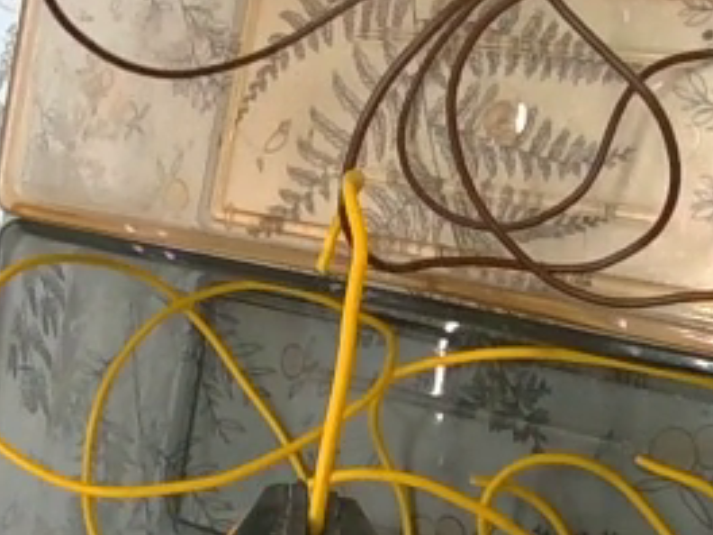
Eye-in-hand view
- What's nearer the camera in this picture, the surface at [587, 490] or the surface at [236, 117]? Reply in plain English.
- From the camera's viewpoint, the closer of the surface at [587, 490] and the surface at [236, 117] is the surface at [587, 490].
- Between the surface at [582, 87] and the surface at [236, 117], what's the distance in m? Reply in plain English.
- The estimated distance from the surface at [236, 117] to the surface at [582, 87] is 0.086 meters.
- Check whether the distance from the camera to the surface at [384, 482] is below 0.53 meters. True or false?
- True
- depth from camera for the surface at [155, 303]
Answer in m. Reply in plain English.
- The surface at [155, 303] lies at roughly 0.251 meters from the camera.
